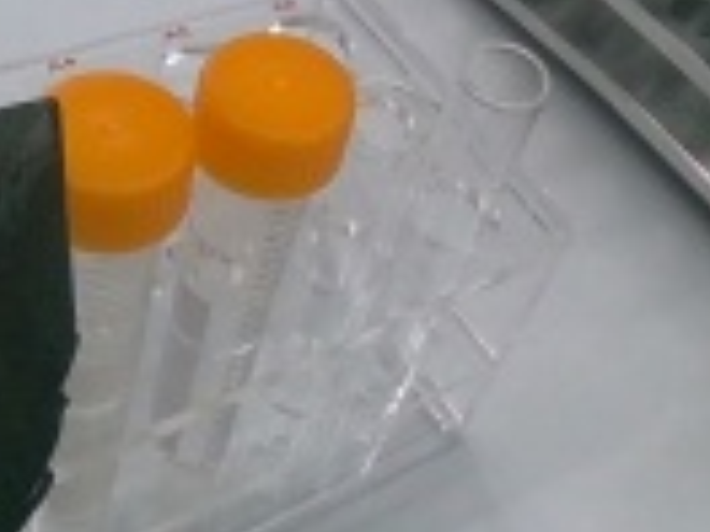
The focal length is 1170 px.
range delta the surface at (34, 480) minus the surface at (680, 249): -9.0 inches.
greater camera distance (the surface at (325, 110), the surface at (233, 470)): The surface at (233, 470).
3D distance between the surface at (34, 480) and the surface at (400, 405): 6.6 inches.
